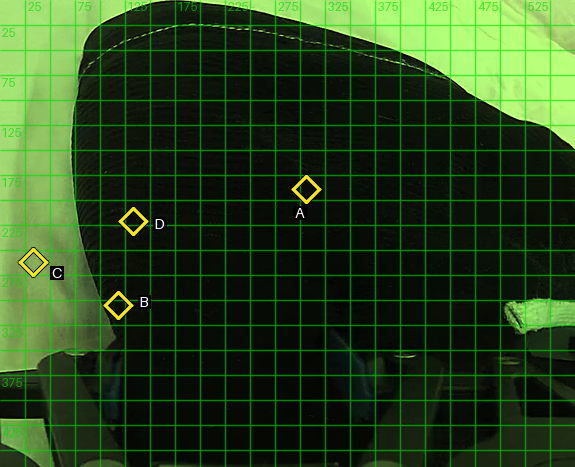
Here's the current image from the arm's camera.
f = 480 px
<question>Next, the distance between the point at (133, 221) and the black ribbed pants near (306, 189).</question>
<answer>~5.5 centimeters</answer>
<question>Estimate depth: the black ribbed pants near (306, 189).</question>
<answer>~14.9 centimeters</answer>
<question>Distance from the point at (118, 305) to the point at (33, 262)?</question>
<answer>~3.9 centimeters</answer>
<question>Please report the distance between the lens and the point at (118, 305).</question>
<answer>~12.8 centimeters</answer>
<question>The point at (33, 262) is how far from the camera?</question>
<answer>~13.9 centimeters</answer>
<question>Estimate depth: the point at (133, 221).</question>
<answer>~13.1 centimeters</answer>
